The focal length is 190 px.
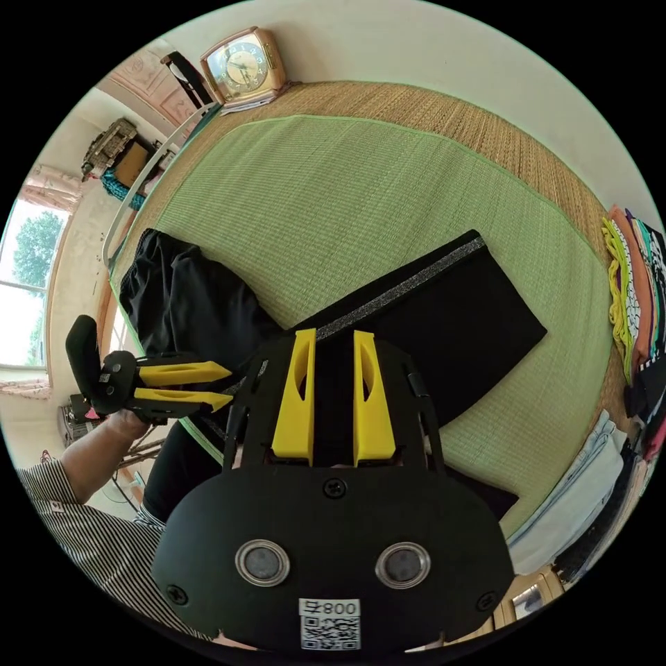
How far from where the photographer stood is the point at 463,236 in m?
0.171

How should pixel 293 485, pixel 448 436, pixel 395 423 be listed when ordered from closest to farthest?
pixel 293 485 → pixel 395 423 → pixel 448 436

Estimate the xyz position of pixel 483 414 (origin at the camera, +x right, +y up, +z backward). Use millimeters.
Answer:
(160, -81, -162)

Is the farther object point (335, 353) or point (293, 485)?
point (335, 353)

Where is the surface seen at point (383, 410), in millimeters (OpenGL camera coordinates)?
(20, -28, -73)

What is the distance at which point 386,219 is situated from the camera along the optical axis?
0.195 metres

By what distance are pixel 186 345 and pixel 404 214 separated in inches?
12.97

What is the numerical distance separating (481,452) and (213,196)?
0.566 m

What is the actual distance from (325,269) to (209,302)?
151 millimetres

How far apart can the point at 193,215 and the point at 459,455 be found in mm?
563

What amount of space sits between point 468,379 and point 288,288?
0.724 ft

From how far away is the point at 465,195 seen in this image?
0.563ft

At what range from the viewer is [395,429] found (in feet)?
0.215

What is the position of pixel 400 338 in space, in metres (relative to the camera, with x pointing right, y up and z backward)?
(0.065, 0.000, -0.183)

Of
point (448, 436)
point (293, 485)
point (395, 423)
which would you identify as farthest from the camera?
point (448, 436)

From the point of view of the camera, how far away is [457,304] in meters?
0.171

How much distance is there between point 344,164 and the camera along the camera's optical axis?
20.9 cm

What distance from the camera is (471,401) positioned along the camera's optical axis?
0.165m

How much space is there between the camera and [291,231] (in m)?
0.223

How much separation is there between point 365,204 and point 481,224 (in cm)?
14.6

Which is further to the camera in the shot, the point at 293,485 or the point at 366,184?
the point at 366,184

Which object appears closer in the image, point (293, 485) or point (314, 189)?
point (293, 485)
